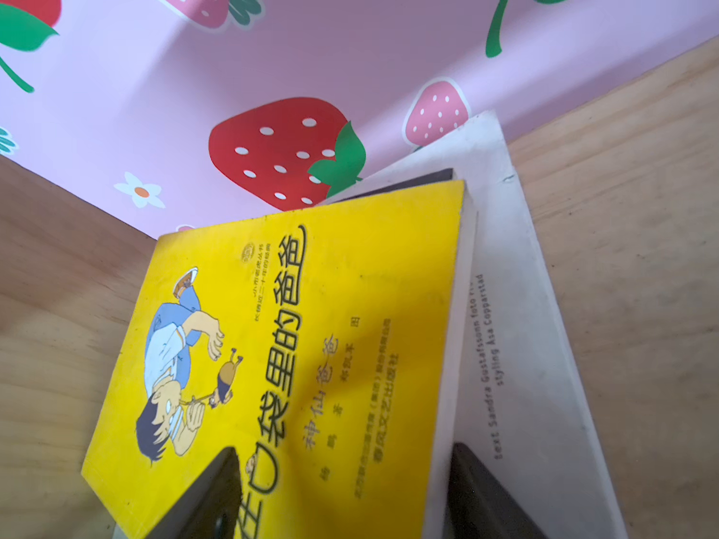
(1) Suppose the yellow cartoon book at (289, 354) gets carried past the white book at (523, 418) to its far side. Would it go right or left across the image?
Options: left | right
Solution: right
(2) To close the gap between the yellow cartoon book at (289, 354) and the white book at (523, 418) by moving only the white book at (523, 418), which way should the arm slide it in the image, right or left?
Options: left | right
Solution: left
